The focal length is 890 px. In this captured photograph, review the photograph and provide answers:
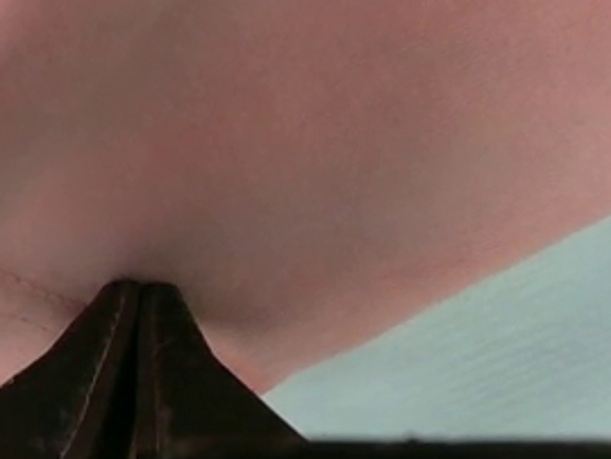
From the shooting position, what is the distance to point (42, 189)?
12.5 centimetres

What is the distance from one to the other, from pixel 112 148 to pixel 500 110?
5.4cm

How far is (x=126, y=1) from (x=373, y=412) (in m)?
0.096

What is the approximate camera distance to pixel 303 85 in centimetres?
12.0

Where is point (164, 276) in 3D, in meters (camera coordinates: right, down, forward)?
(-0.022, 0.007, 0.139)

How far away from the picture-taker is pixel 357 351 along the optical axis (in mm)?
161

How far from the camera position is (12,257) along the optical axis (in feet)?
0.441

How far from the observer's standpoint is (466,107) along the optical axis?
12.4cm

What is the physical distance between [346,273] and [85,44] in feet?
0.183

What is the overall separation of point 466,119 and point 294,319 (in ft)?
0.146

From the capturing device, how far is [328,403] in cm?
17.0

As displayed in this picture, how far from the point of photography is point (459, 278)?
144mm

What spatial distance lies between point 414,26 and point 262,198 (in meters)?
0.033

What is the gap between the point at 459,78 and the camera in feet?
0.398

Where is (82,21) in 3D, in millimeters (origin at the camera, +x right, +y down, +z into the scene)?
(-27, -26, 106)

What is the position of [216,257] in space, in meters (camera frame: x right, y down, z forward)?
(-0.014, 0.004, 0.137)

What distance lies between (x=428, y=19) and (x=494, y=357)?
0.229ft

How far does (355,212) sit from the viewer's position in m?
0.133
